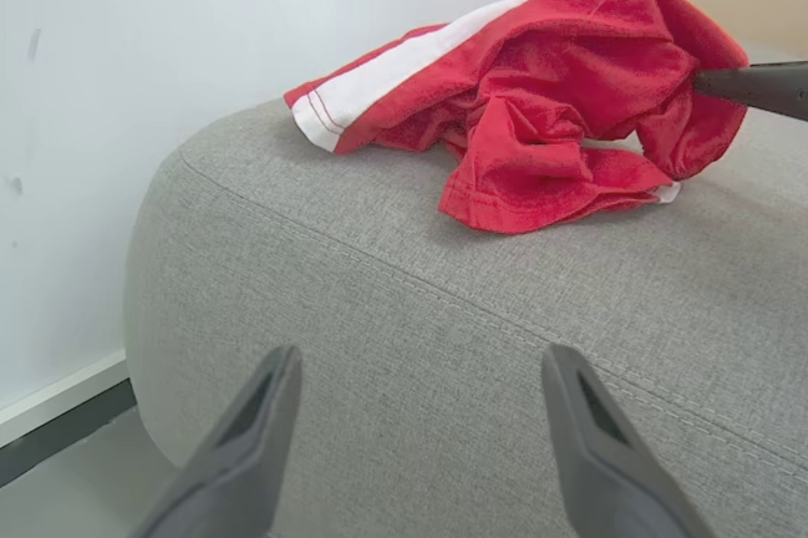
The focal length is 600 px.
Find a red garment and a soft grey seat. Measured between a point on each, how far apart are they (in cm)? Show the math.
Red garment: at (557, 70), depth ≈ 30.8 cm
Soft grey seat: at (794, 313), depth ≈ 27.8 cm
Difference in the image plane ≈ 16.4 cm
Depth difference = 30.8 - 27.8 = 3.0 cm
Straight-line distance = √(difference in the image plane² + depth difference²) = √(16.4² + 3.0²) = 16.7 cm
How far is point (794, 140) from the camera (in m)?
0.450
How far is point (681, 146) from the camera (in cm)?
33.0
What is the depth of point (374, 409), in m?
0.300
